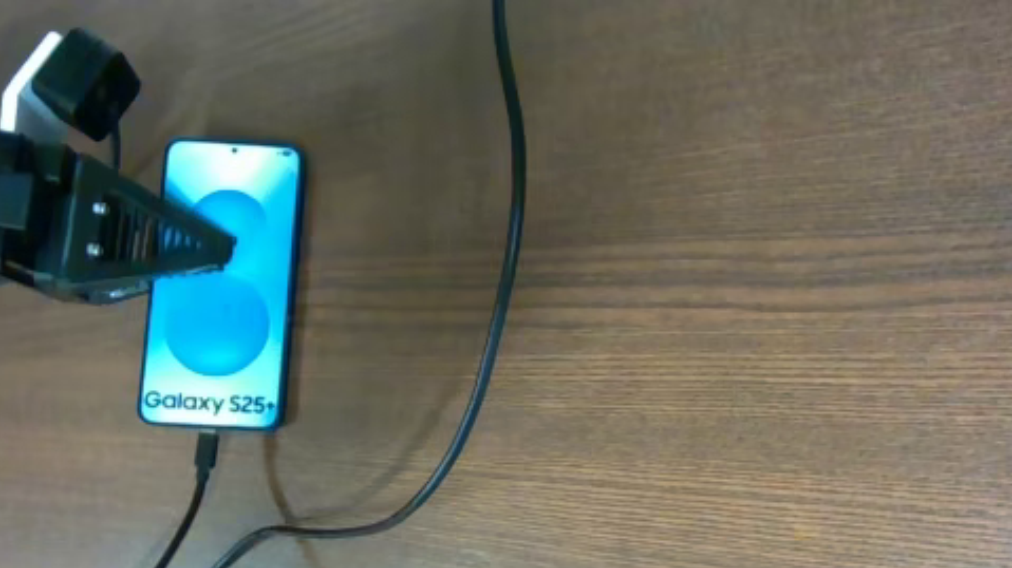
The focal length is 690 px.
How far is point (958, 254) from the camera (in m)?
0.241
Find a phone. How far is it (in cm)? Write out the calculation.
Location: (220, 313)
Opposite edges: (209, 426), (235, 142)
Size in pixels = sqrt((235 - 209)**2 + (426 - 142)**2) = 285 px
Real size ~ 15.7 cm
Distance = focal length * real size / size in pixels = 690 * 15.7 / 285 = 38.0 cm
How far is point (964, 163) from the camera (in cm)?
24.4
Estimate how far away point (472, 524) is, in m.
0.313
